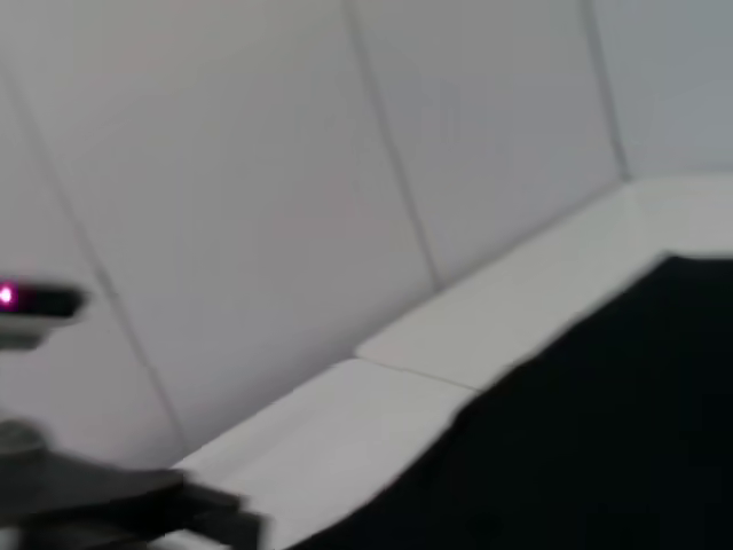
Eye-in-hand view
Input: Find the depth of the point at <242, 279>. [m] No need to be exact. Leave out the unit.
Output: 0.86
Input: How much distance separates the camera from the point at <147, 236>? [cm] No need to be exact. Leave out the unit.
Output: 80
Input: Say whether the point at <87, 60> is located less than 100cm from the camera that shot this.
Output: Yes
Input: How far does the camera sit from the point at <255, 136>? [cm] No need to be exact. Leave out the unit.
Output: 84
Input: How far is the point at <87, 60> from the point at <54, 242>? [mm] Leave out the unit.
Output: 197
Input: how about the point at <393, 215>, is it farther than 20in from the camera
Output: Yes
